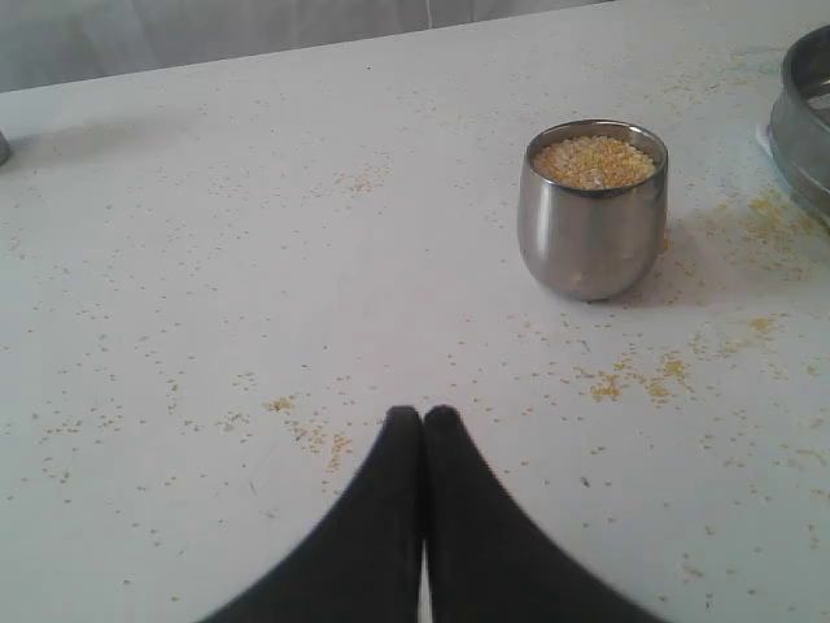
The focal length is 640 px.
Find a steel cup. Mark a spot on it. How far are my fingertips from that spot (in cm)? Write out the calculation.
Where the fingertips would meet: at (421, 453), depth ≈ 12.0 cm
Steel cup: at (593, 207), depth ≈ 29.0 cm
Forward = object depth − fingertip depth = 29.0 − 12.0 = 17.0 cm
Right of the fingertips ≈ 8.0 cm
Down from the fingertips ≈ -6.6 cm
Total distance = √(forward² + right² + down²) = √(17.0² + 8.0² + (-6.6)²) = 19.9 cm
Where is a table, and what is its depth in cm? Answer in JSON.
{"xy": [196, 260], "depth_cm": 41.3}
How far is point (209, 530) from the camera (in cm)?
26.6
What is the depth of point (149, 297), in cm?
38.8
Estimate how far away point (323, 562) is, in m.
0.069
